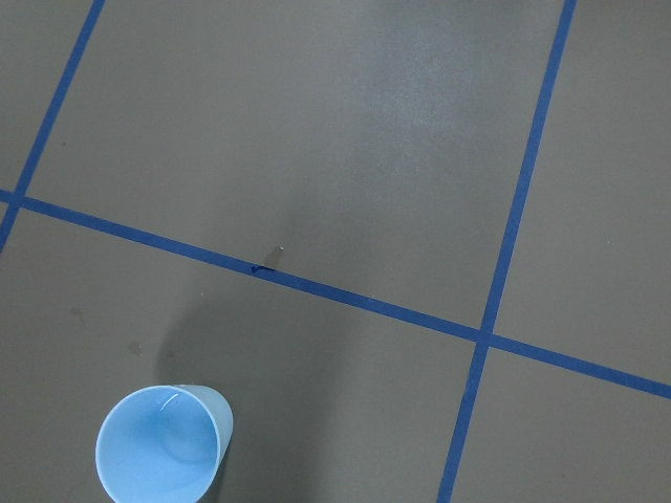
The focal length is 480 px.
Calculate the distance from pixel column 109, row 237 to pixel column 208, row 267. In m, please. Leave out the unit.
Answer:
0.09
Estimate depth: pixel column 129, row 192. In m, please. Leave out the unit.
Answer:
0.40
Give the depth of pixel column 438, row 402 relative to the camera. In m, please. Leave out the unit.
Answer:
0.37
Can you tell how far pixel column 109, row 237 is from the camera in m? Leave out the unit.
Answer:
0.39
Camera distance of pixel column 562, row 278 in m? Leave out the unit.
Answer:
0.38
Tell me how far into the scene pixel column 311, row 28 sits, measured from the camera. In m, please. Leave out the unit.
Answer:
0.42
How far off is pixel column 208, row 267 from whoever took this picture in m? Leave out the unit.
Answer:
0.39
